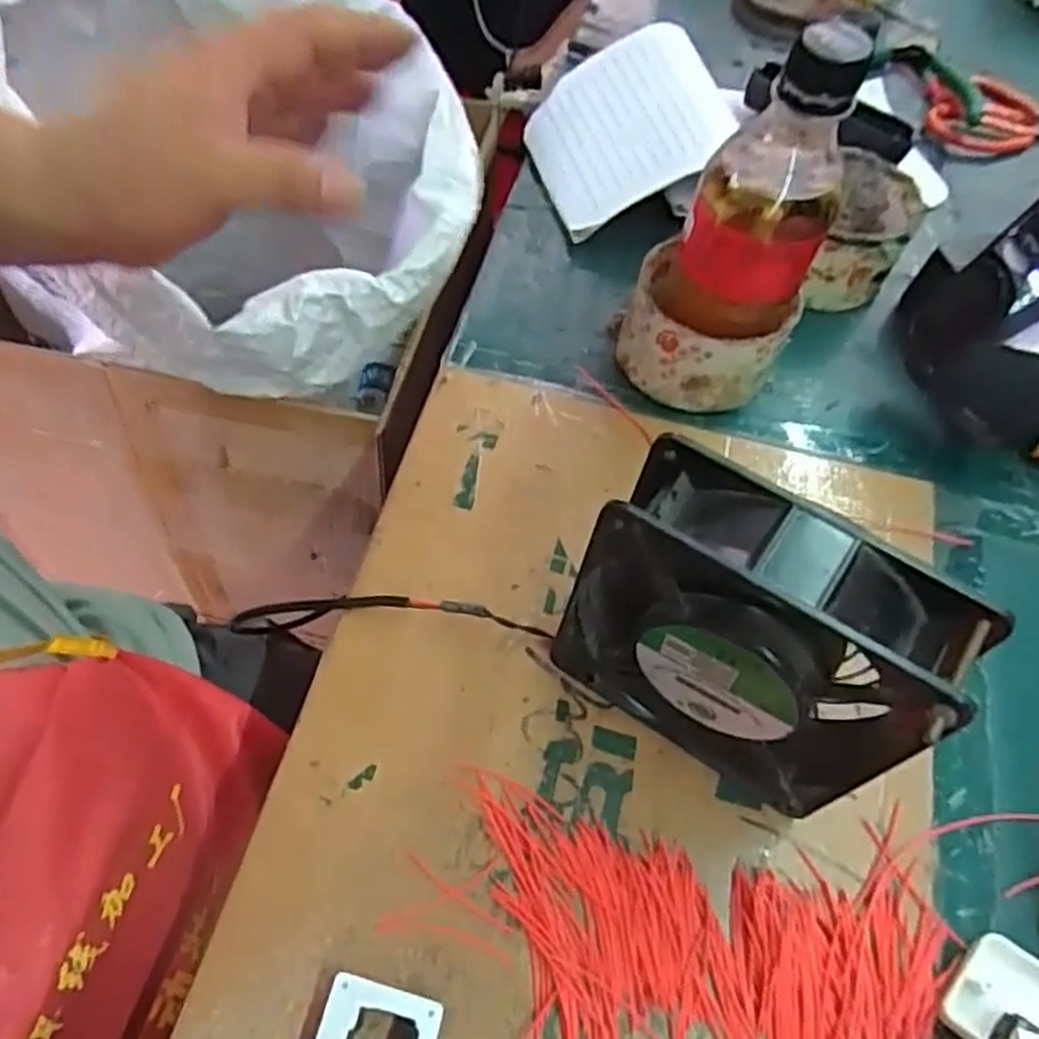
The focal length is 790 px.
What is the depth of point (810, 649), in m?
0.27
